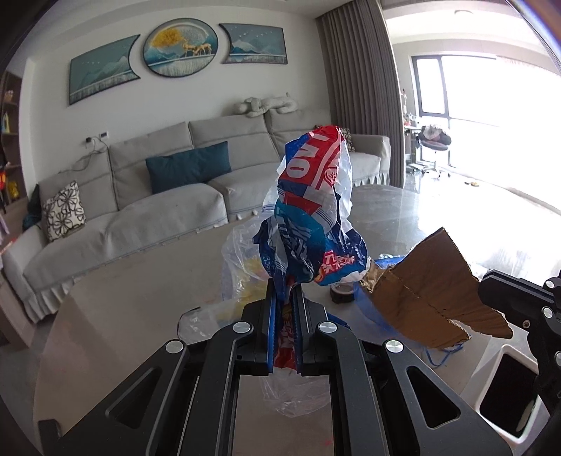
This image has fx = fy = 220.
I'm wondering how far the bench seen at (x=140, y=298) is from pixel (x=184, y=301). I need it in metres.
Close to 0.109 m.
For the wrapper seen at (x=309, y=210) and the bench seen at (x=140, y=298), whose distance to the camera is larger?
The bench is deeper.
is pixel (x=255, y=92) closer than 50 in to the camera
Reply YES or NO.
NO
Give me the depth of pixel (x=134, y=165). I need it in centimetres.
127.8 cm, roughly.
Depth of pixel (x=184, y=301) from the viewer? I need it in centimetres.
It's about 34.0 cm away.
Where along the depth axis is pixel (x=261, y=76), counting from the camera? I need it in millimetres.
Roughly 1769 mm.
